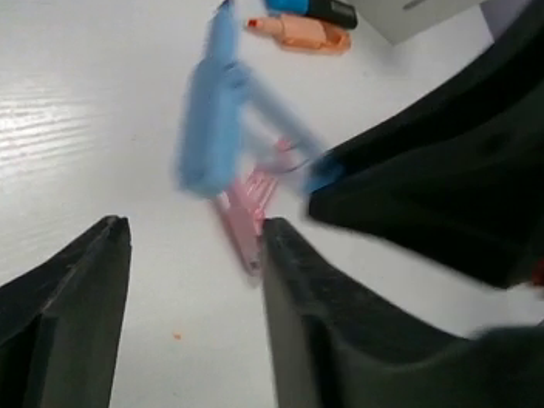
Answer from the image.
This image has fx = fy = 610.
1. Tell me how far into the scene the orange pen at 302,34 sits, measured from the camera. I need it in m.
0.470 m.
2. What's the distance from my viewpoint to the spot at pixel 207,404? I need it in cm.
34.3 cm.
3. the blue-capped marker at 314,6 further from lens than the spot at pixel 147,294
Yes.
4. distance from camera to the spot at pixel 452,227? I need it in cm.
23.4 cm.
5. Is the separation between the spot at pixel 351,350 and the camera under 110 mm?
Yes.
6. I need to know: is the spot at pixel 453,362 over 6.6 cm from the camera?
No.
